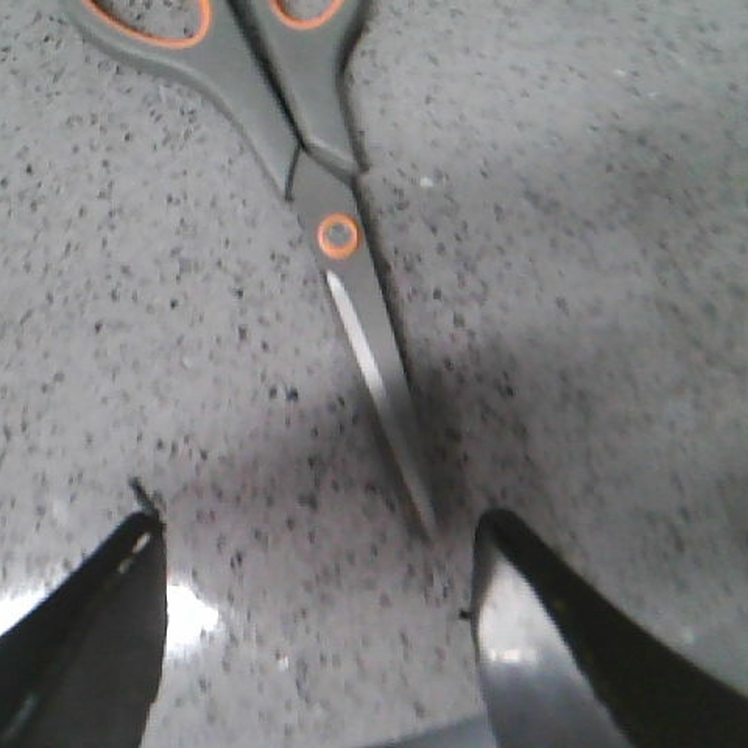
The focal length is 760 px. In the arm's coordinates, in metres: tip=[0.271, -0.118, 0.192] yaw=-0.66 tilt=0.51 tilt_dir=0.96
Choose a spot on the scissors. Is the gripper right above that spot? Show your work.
Scissors: at (268, 66)
Spot straight below the gripper: (335, 527)
Gap right in the picture ≈ -0.014 m
Gap up in the picture ≈ 0.123 m
Picture right, in the arm's axes = (cos(yaw), sin(yaw)) = (cos(-0.66), sin(-0.66)) = (0.790, -0.613)
Picture up, in the arm's axes = (-sin(yaw), cos(yaw)) = (0.613, 0.790)
Move = gap right * picture right + gap up * picture up = -0.014 * (0.790, -0.613) + 0.123 * (0.613, 0.790) = (0.064, 0.106) m
Goal = tip + move = (0.271, -0.118) + (0.064, 0.106) = (0.335, -0.012) m
Length of the move = sqrt(0.064^2 + 0.106^2) = 0.124 m
Lined up (within 0.02 m)? 0.124 >= 0.02, so no
